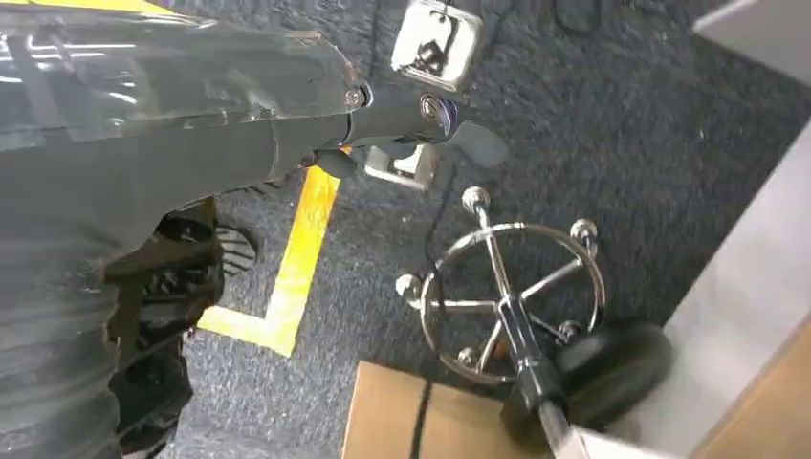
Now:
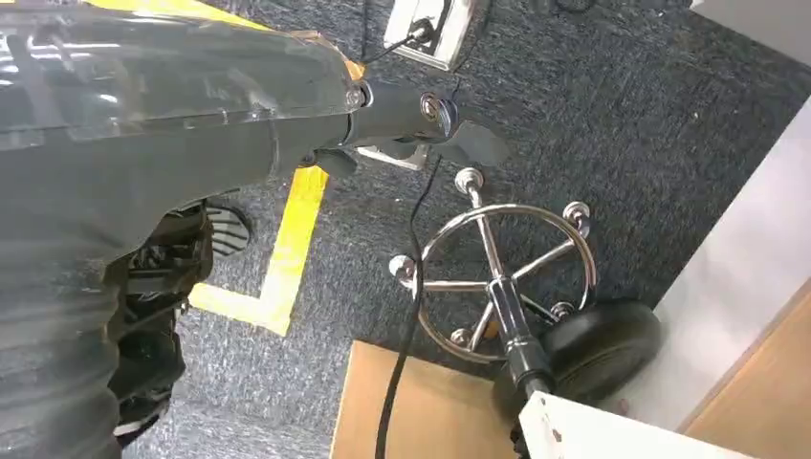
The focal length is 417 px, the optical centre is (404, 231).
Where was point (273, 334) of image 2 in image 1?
[277, 354]
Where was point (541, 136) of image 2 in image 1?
[548, 155]
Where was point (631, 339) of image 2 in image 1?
[642, 359]
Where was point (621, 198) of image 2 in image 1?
[628, 216]
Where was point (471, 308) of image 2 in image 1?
[478, 327]
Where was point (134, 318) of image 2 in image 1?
[145, 345]
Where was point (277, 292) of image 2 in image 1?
[283, 312]
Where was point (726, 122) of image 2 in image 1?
[731, 141]
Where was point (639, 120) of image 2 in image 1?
[645, 138]
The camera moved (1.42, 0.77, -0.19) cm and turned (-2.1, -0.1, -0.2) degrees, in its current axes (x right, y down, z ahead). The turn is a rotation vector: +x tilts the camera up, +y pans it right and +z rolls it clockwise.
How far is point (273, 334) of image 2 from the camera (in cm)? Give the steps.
Match in image 1: (277, 354)
Lens distortion: small
With the camera's turn undone = (277, 354) rotated by (2.1, 0.1, 0.2) degrees = (279, 337)
Parallax in x = 279 - 273 = 6 px, too small to triangulate
Estimated depth ≈ 88.1 cm
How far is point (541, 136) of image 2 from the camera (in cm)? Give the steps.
Match in image 1: (548, 155)
Lens distortion: small
With the camera's turn undone = (548, 155) rotated by (2.1, 0.1, 0.2) degrees = (550, 140)
Parallax in x = 550 - 541 = 9 px, too small to triangulate
Estimated depth ≈ 71.8 cm
